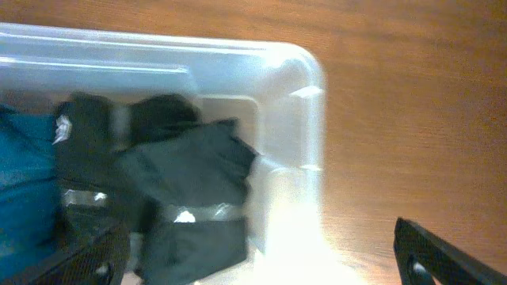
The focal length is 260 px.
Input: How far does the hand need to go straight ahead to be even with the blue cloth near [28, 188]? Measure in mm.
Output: Roughly 118 mm.
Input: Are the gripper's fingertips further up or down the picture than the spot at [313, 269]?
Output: Up.
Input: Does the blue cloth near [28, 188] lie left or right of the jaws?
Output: Left.
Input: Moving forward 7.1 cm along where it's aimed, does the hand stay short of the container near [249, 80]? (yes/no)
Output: Yes.
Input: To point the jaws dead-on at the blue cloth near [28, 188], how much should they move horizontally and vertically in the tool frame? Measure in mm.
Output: Left: 201 mm, down: 63 mm.
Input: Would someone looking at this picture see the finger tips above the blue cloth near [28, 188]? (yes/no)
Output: No.
